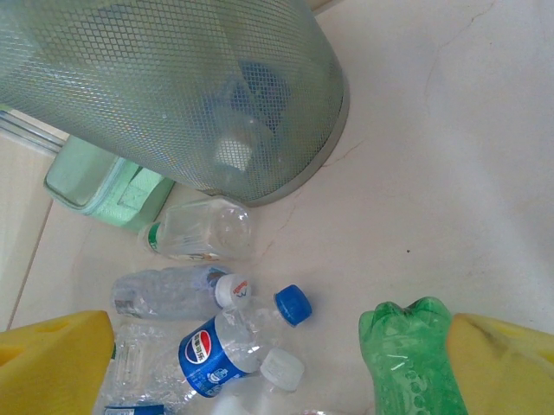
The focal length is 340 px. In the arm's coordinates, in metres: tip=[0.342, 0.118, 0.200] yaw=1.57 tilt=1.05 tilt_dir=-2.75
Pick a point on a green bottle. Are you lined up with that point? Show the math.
Green bottle: at (402, 341)
Spot straight below the gripper: (409, 353)
Offset right in the picture ≈ -0.003 m
Offset up in the picture ≈ 0.007 m
Picture right, in the arm's axes = (cos(yaw), sin(yaw)) = (cos(1.57), sin(1.57)) = (0.001, 1.000)
Picture up, in the arm's axes = (-sin(yaw), cos(yaw)) = (-1.000, 0.001)
Move = offset right · picture right + offset up · picture up = -0.003 · (0.001, 1.000) + 0.007 · (-1.000, 0.001) = (-0.007, -0.003) m
Goal = tip + move = (0.342, 0.118) + (-0.007, -0.003) = (0.335, 0.115) m
Distance to move = √((-0.007)² + (-0.003)²) = 0.008 m
Lined up (within 0.02 m)? 0.008 < 0.02, so yes
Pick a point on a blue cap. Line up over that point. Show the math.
Blue cap: at (291, 302)
Spot straight below the gripper: (409, 353)
Offset right in the picture ≈ -0.092 m
Offset up in the picture ≈ 0.043 m
Picture right, in the arm's axes = (cos(yaw), sin(yaw)) = (cos(1.57), sin(1.57)) = (0.001, 1.000)
Picture up, in the arm's axes = (-sin(yaw), cos(yaw)) = (-1.000, 0.001)
Move = offset right · picture right + offset up · picture up = -0.092 · (0.001, 1.000) + 0.043 · (-1.000, 0.001) = (-0.043, -0.092) m
Goal = tip + move = (0.342, 0.118) + (-0.043, -0.092) = (0.299, 0.026) m
Distance to move = √((-0.043)² + (-0.092)²) = 0.102 m
Lined up before moving (within 0.02 m)? 0.102 ≥ 0.02, so no
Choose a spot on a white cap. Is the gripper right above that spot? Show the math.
White cap: at (281, 367)
Spot straight below the gripper: (409, 353)
Offset right in the picture ≈ -0.097 m
Offset up in the picture ≈ -0.006 m
Picture right, in the arm's axes = (cos(yaw), sin(yaw)) = (cos(1.57), sin(1.57)) = (0.001, 1.000)
Picture up, in the arm's axes = (-sin(yaw), cos(yaw)) = (-1.000, 0.001)
Move = offset right · picture right + offset up · picture up = -0.097 · (0.001, 1.000) + (-0.006) · (-1.000, 0.001) = (0.006, -0.097) m
Goal = tip + move = (0.342, 0.118) + (0.006, -0.097) = (0.348, 0.021) m
Distance to move = √(0.006² + (-0.097)²) = 0.097 m
Lined up (within 0.02 m)? 0.097 ≥ 0.02, so no
